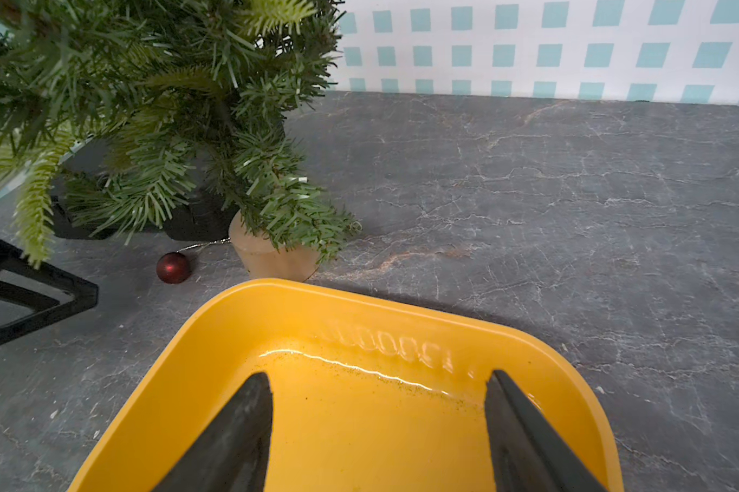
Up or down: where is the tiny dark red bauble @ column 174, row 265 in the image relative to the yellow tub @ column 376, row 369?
up
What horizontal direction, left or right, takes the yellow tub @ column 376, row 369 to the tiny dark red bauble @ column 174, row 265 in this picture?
left
